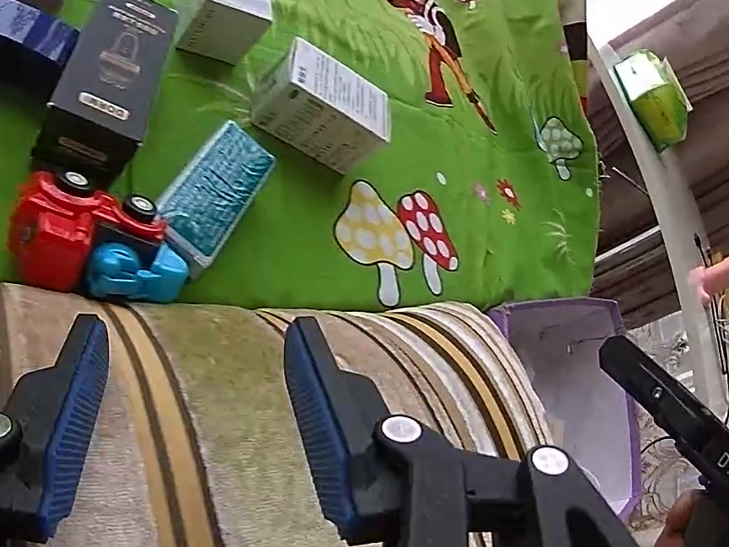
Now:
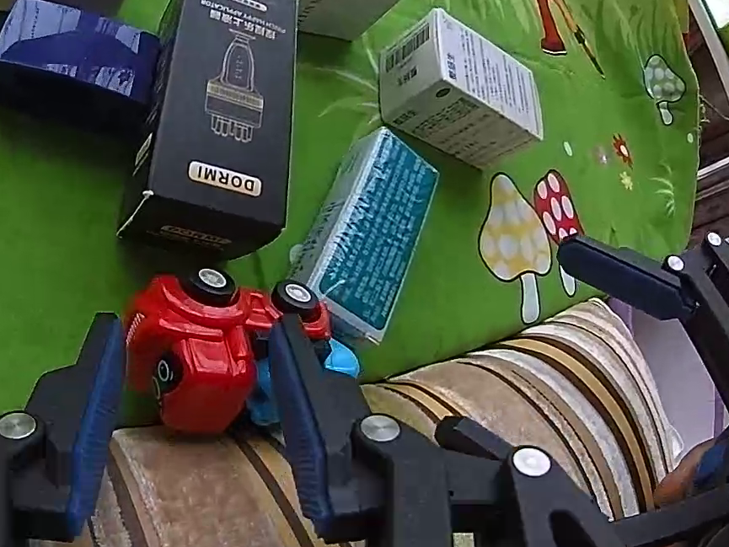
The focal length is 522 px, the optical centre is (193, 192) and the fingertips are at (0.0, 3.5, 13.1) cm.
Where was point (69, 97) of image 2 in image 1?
[13, 61]
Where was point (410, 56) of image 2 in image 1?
[274, 73]
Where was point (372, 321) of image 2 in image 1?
[201, 248]
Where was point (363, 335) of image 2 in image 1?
[193, 256]
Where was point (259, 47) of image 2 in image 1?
[144, 38]
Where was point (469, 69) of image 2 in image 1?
[319, 80]
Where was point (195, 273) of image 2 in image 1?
[64, 173]
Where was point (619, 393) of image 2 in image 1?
[486, 374]
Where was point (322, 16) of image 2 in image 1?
[207, 40]
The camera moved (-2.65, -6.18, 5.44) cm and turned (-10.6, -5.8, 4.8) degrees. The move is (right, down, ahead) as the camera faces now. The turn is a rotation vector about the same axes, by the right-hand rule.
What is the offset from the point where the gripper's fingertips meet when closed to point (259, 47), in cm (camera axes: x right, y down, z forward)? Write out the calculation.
In image 1: (144, 38)
Lens distortion: small
Without the rotation = (144, 38) rotated by (10.6, 5.8, -4.8) degrees = (178, -70)
Parallax in y = -70 - 47 = -117 px
Pixels from centre = -70 - 192 = -262 px
Depth = (focal length * move down - pixels from centre * move ahead) / parallax = (522 * (-6.18) - (-262) * 5.44) / (-117) = (-3225.96 - (-1425.28)) / (-117) = -1800.68 / (-117) = 15.4 cm
Right of the camera = (x - centre x) * depth / focal length = (259 - 193) * 15.4 / 522 = 1.9 cm
Down from the camera = (y - centre y) * depth / focal length = (47 - 192) * 15.4 / 522 = -4.3 cm
Offset = (right, down, depth) - fingertips = (1.9, -4.3, 15.4) - (0.0, 3.5, 13.1) = (1.9, -7.8, 2.3) cm
Is that point where the fingertips would close? no
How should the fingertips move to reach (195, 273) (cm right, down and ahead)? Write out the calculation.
In image 1: (64, 173)
Lens distortion: small
Without the rotation = (64, 173) rotated by (10.6, 5.8, -4.8) degrees = (112, 85)
Parallax in y = 85 - 273 = -188 px
Pixels from centre = 85 - 192 = -107 px
Depth = (focal length * move down - pixels from centre * move ahead) / parallax = (522 * (-6.18) - (-107) * 5.44) / (-188) = (-3225.96 - (-582.08)) / (-188) = -2643.88 / (-188) = 14.1 cm
Right of the camera = (x - centre x) * depth / focal length = (195 - 193) * 14.1 / 522 = 0.1 cm
Down from the camera = (y - centre y) * depth / focal length = (273 - 192) * 14.1 / 522 = 2.2 cm
Offset = (right, down, depth) - fingertips = (0.1, 2.2, 14.1) - (0.0, 3.5, 13.1) = (0.1, -1.3, 1.0) cm
Is that point where the fingertips would close? maybe
